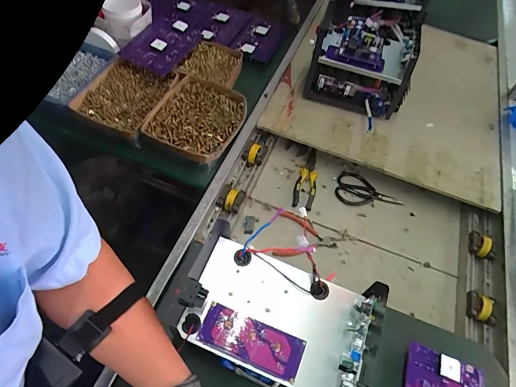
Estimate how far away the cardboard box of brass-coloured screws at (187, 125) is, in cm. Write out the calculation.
Endpoints: (218, 84), (172, 152)
Actual size ~ 17.9 cm
Size in pixels = sqrt((218 - 172)**2 + (152 - 84)**2) = 82 px
Focal length ~ 350 px
Depth = focal length * actual size / size in pixels = 350 * 17.9 / 82 = 76.4 cm
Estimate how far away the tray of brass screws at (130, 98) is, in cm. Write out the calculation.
Endpoints: (68, 106), (178, 76)
Actual size ~ 25.7 cm
Size in pixels = sqrt((178 - 68)**2 + (106 - 76)**2) = 114 px
Depth = focal length * actual size / size in pixels = 350 * 25.7 / 114 = 78.9 cm
